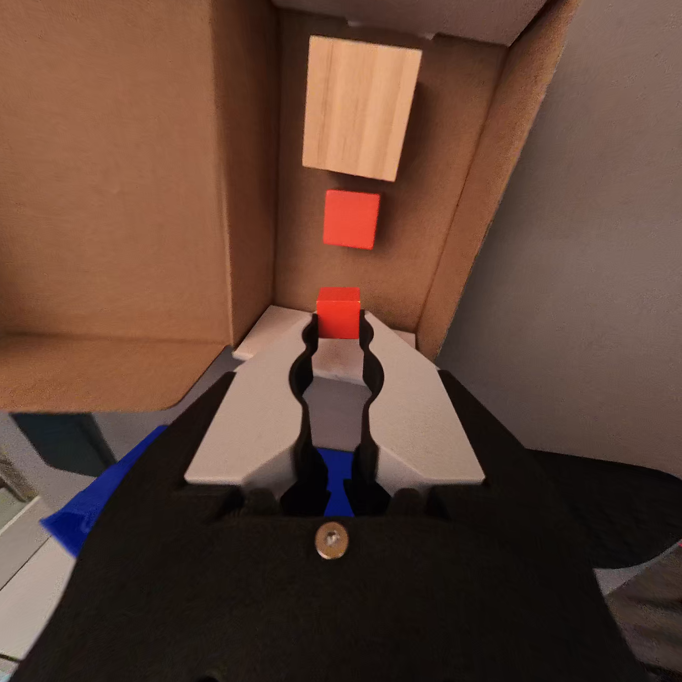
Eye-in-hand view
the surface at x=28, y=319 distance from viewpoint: 0.132 m
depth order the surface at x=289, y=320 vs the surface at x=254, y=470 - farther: the surface at x=289, y=320
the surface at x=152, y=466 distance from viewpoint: 0.066 m
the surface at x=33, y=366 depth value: 0.122 m
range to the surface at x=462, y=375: 0.204 m
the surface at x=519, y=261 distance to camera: 0.160 m
